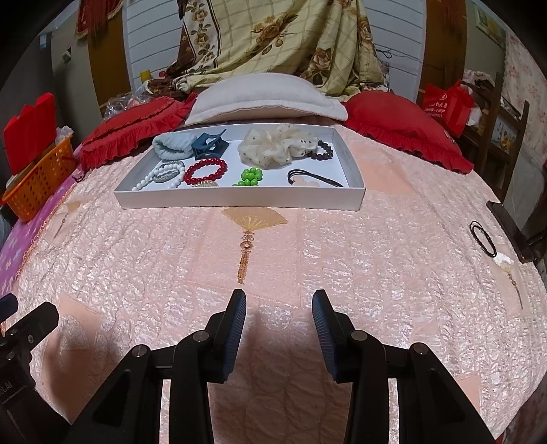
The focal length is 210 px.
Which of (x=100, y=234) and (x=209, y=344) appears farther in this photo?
(x=100, y=234)

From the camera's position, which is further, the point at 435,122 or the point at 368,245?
the point at 435,122

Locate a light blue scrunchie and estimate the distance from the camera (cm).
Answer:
(171, 145), 31.4 cm

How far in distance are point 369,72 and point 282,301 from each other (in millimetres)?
1102

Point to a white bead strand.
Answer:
(151, 175)

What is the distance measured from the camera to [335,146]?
0.338m

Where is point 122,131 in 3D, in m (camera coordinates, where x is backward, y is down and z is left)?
(-0.338, -0.256, 0.350)

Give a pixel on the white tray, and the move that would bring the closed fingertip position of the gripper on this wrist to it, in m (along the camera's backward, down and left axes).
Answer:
(239, 198), offset (-0.107, -0.087, 0.042)

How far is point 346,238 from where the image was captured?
0.690 feet

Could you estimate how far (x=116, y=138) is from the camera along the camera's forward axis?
0.335 metres

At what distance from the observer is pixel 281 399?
0.381 feet

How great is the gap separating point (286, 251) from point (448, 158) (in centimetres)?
45.8

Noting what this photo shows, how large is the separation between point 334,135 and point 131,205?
1.173 ft

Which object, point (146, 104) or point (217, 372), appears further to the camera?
point (146, 104)

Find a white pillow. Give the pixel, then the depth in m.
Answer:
(263, 97), 0.389 m

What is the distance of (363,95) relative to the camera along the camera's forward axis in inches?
17.92

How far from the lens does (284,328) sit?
5.99 inches

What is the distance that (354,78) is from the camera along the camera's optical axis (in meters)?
0.750

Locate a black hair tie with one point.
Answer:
(483, 238)

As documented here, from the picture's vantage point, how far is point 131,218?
0.238 metres

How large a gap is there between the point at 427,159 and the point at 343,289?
396 millimetres

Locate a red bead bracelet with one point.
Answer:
[205,171]

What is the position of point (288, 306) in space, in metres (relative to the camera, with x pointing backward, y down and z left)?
(-0.164, 0.051, -0.010)
